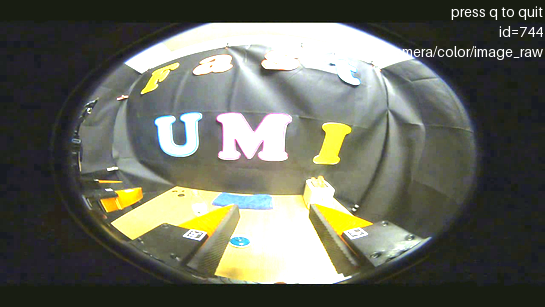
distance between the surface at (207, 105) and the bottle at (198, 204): 609 mm
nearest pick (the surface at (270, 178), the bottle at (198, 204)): the bottle at (198, 204)
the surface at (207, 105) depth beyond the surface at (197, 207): 233 mm
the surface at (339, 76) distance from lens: 661 mm
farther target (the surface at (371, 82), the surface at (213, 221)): the surface at (371, 82)
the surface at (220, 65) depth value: 627 mm
